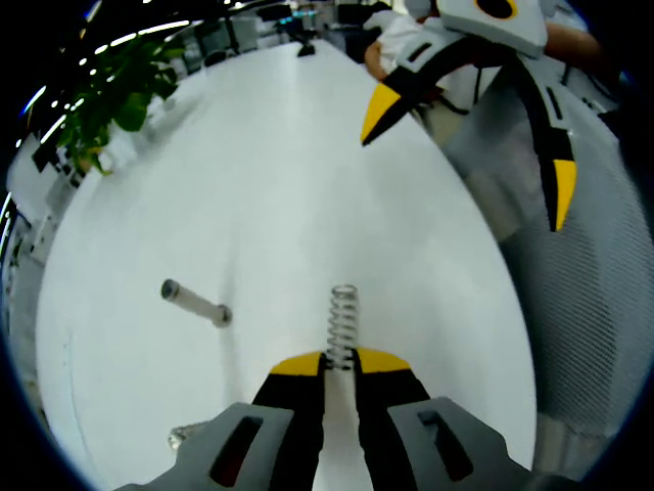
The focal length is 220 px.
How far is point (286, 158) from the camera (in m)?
0.213
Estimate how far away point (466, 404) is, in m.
0.094
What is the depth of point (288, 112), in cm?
27.4
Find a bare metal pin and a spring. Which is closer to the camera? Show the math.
Bare metal pin: at (195, 303), depth ~ 10.2 cm
Spring: at (342, 320), depth ~ 12.6 cm
Depths: 10.2 < 12.6
Closer to the camera: bare metal pin
